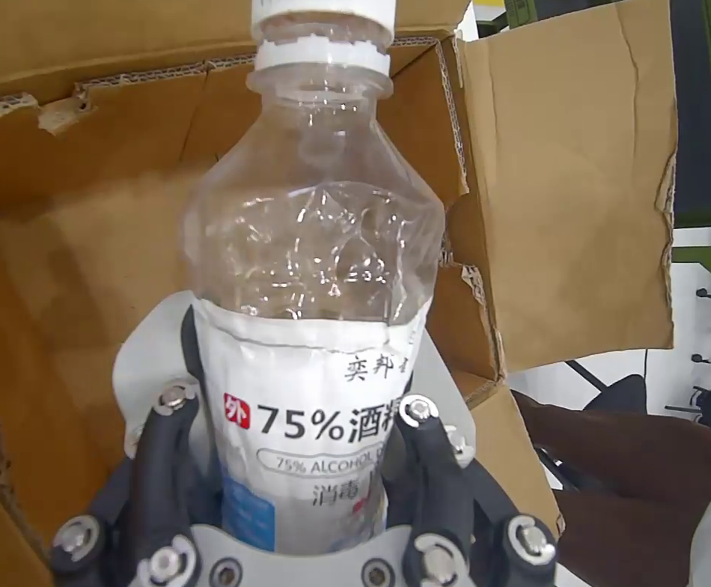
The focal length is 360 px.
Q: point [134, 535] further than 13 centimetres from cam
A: no
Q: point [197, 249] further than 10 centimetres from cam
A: no
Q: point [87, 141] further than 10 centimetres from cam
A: yes
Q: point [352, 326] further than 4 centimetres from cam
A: yes
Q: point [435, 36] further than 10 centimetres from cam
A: yes
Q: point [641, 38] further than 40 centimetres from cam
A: no
